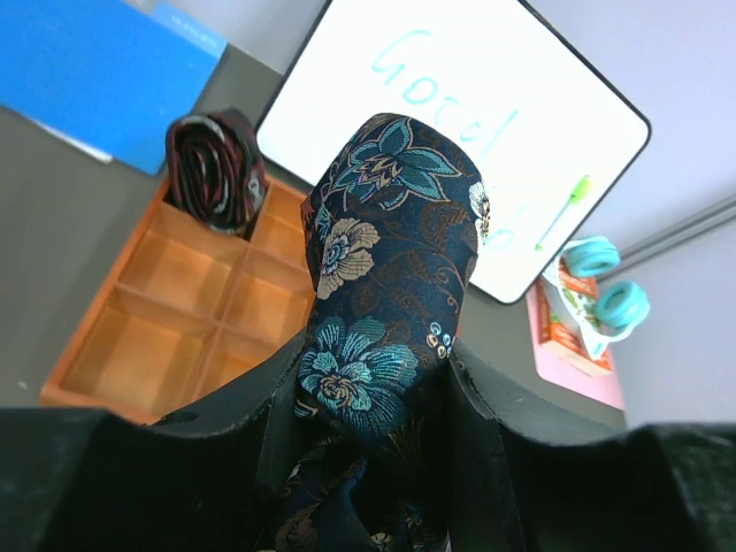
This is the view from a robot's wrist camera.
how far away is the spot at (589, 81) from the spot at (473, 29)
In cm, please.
15.7 centimetres
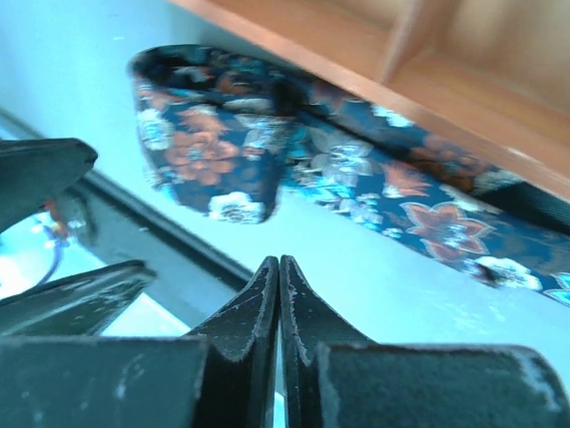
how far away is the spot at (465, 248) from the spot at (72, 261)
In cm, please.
52.3 centimetres
